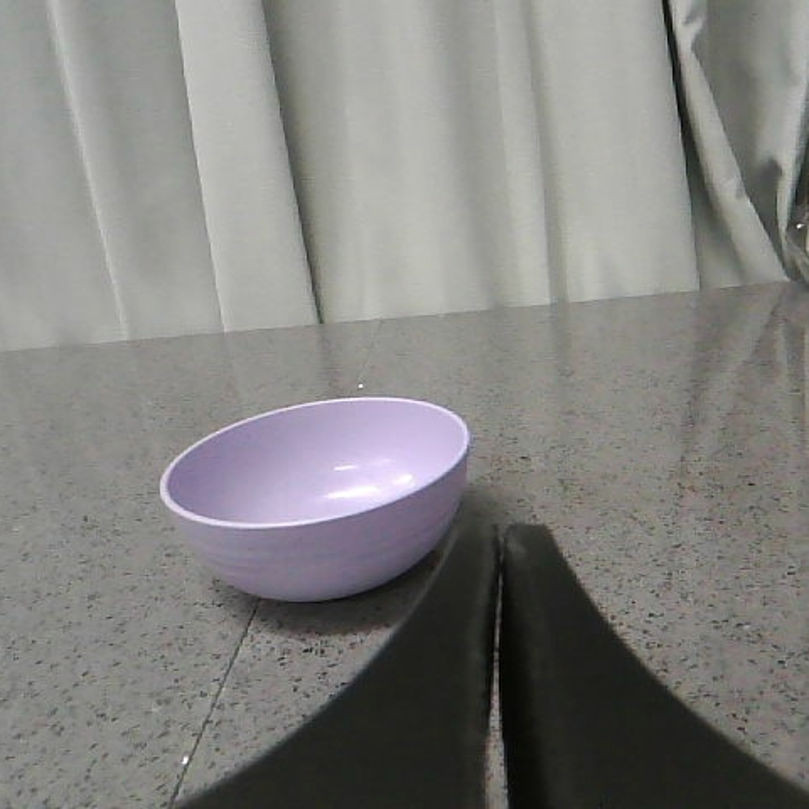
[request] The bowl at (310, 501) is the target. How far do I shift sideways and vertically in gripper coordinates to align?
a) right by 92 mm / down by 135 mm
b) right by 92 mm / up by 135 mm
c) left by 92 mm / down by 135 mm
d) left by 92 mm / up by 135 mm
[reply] c
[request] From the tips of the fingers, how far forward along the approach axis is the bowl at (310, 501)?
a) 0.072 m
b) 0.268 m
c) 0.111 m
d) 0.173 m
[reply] b
